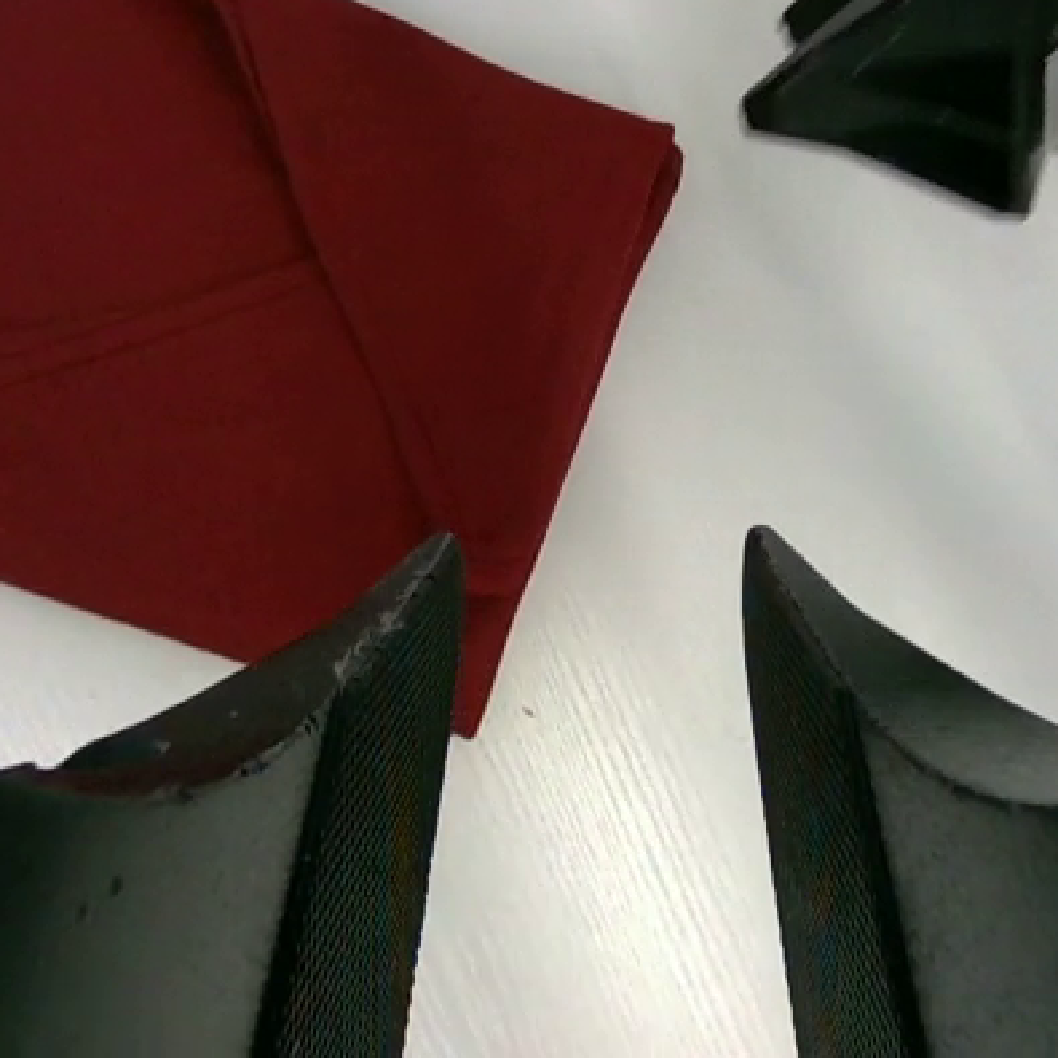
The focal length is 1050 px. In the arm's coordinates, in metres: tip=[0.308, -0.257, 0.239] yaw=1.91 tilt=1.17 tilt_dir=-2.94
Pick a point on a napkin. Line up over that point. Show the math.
Napkin: pixel (137, 285)
Where the gripper would land: (396, 643)
Offset right in the image ≈ -0.092 m
Offset up in the image ≈ 0.117 m
Image right, in the arm's axes = (cos(yaw), sin(yaw)) = (cos(1.91), sin(1.91)) = (-0.333, 0.943)
Image up, in the arm's axes = (-sin(yaw), cos(yaw)) = (-0.943, -0.333)
Move = offset right · image right + offset up · image up = -0.092 · (-0.333, 0.943) + 0.117 · (-0.943, -0.333) = (-0.080, -0.126) m
Target = tip + move = (0.308, -0.257) + (-0.080, -0.126) = (0.228, -0.383) m
Length of the move = √((-0.080)² + (-0.126)²) = 0.149 m
Lined up before the move (within 0.02 m)? 0.149 ≥ 0.02, so no
